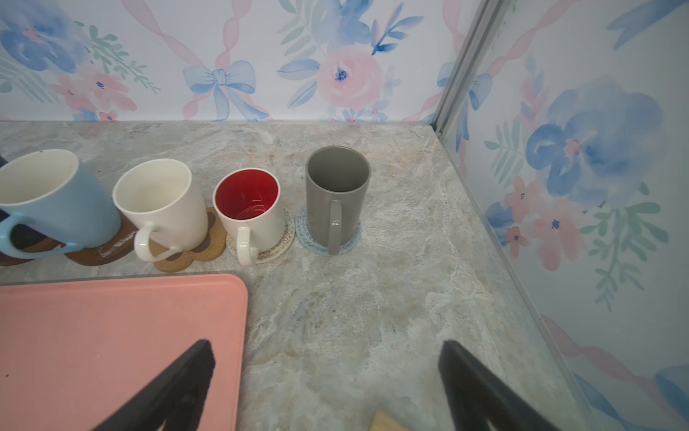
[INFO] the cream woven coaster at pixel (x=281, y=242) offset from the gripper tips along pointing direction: 252 millimetres
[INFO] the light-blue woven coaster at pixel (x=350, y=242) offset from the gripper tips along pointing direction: 262 millimetres
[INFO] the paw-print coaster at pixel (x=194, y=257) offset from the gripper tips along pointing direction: 225 millimetres
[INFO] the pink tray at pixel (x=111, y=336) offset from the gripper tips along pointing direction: 131 millimetres
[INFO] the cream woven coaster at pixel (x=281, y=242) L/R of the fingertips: left
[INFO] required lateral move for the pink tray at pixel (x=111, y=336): left
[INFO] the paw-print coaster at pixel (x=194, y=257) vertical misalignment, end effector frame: 119 millimetres down
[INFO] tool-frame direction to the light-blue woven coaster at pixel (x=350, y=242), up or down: down
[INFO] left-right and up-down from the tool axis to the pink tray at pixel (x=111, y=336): 258 millimetres left, 158 millimetres down
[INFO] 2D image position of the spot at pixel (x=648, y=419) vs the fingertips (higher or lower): lower
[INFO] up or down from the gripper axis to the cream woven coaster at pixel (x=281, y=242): down
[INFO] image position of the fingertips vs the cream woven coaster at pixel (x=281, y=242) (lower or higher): lower
